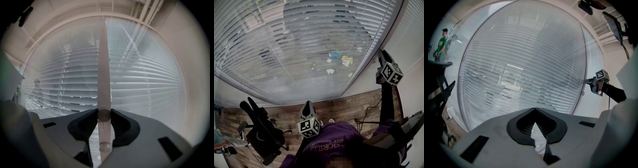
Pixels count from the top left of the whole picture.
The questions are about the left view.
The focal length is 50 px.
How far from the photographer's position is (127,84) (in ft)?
0.48

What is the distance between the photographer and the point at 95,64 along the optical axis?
6.44 inches

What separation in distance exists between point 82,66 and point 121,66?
5.34 inches

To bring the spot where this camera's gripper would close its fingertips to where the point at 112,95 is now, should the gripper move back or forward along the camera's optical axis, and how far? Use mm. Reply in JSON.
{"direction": "forward", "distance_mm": 31}

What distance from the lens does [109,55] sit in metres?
0.17

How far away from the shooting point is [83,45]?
18.8 cm

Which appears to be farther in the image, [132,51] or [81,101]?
[132,51]

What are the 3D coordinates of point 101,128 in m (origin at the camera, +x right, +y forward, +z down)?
(-0.010, 0.101, 0.112)

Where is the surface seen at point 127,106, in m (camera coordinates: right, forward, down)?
(0.064, 0.129, 0.064)

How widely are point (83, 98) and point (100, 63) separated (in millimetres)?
113

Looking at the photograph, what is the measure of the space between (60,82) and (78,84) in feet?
0.27

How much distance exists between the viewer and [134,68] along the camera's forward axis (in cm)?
16.1

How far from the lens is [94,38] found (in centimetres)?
19.9

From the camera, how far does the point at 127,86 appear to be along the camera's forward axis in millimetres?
144

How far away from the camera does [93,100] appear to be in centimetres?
13.8

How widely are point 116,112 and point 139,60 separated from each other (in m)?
0.22

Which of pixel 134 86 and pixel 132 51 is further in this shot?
pixel 132 51

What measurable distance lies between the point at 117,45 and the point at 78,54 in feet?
0.57

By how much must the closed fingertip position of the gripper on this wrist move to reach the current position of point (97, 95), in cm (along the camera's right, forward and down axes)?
(-1.7, 3.4, -2.1)

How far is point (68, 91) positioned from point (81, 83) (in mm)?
56

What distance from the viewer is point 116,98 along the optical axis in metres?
0.14

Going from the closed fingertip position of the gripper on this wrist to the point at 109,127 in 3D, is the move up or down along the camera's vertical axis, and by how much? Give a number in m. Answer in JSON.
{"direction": "down", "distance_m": 0.058}

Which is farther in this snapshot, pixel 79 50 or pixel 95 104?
pixel 79 50

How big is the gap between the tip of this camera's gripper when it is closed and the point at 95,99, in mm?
40

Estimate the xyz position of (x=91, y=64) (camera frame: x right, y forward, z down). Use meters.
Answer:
(-0.049, 0.163, -0.068)
